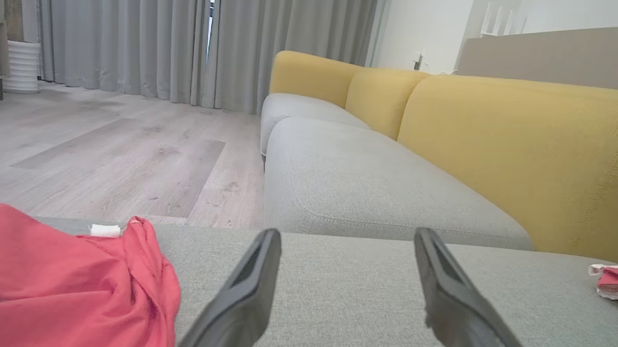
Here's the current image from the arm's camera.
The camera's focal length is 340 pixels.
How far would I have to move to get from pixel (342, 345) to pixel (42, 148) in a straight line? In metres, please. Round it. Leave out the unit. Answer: 1.9
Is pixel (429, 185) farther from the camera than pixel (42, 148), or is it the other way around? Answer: pixel (42, 148)
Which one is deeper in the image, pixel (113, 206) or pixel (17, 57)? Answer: pixel (17, 57)
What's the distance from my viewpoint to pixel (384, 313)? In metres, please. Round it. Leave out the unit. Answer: 0.3
